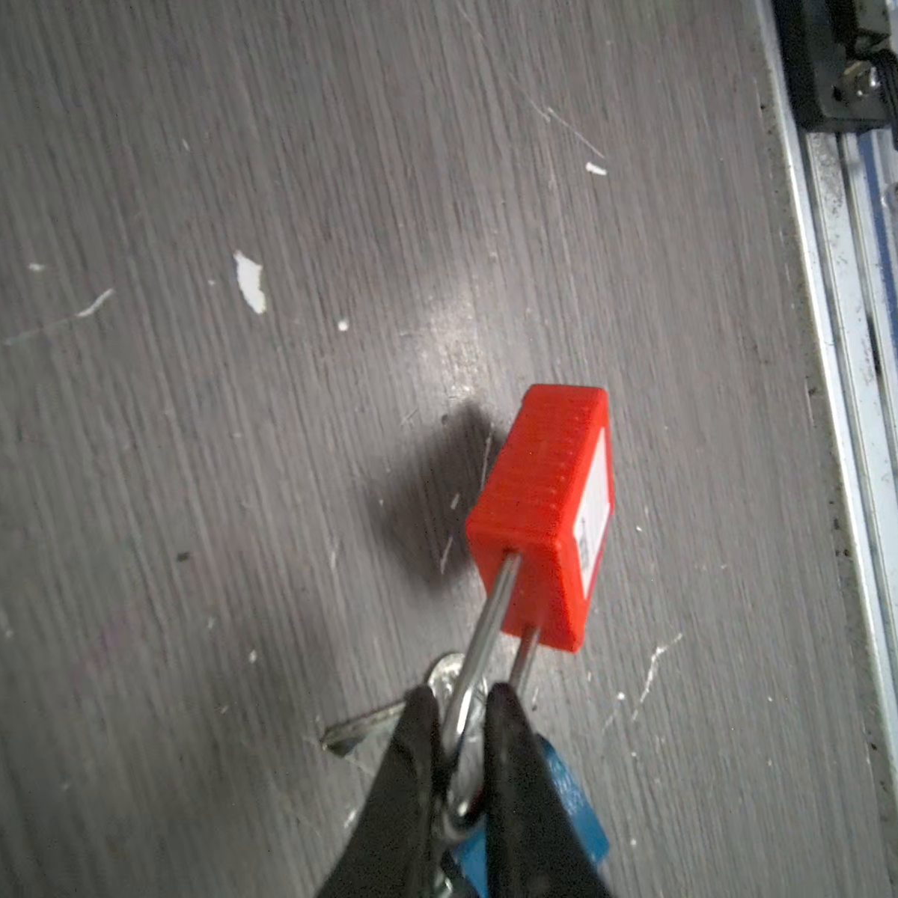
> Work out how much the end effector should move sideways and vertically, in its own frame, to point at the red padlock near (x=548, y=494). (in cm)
right by 2 centimetres / up by 3 centimetres
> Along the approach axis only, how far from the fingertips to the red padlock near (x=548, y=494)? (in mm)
approx. 25 millimetres
